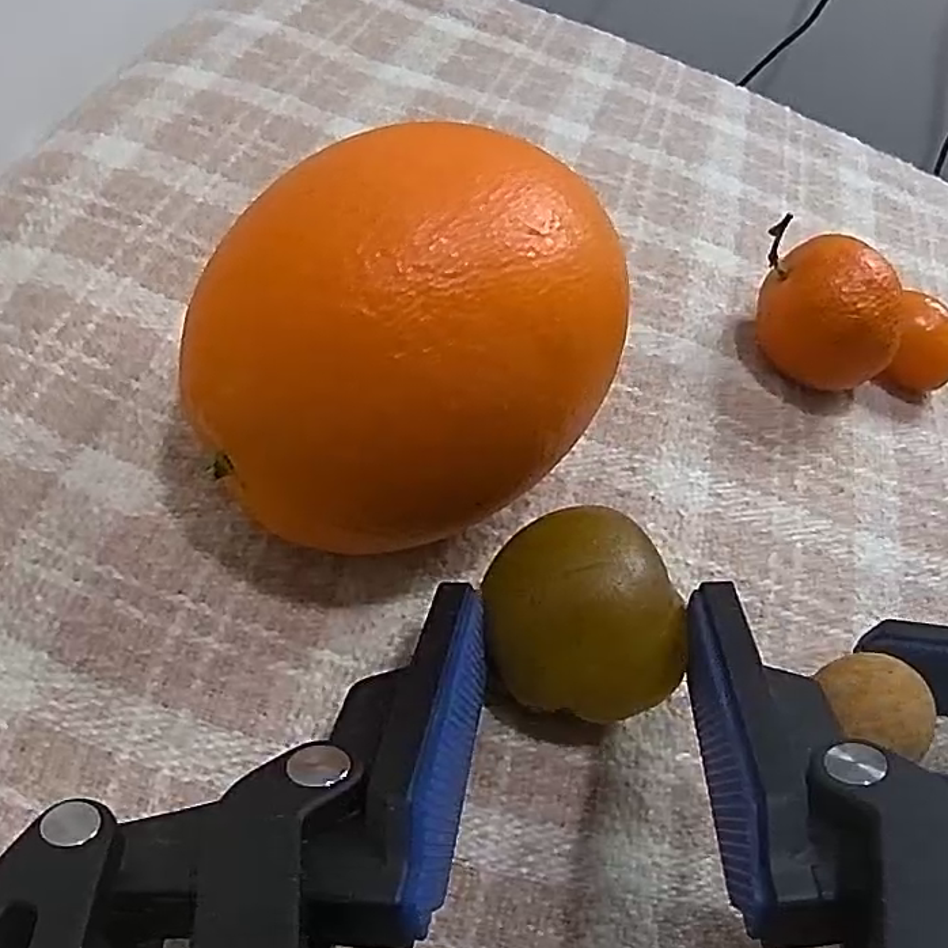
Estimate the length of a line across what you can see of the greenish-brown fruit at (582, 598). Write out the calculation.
Real span ≈ 3.3 cm
Opposite edges: (574, 507), (594, 724)
Span in the image = √((594 − 574)² + (724 − 507)²) = 218 px
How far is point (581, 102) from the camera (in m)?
0.248
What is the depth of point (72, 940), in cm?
4.9
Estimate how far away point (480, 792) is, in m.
0.112
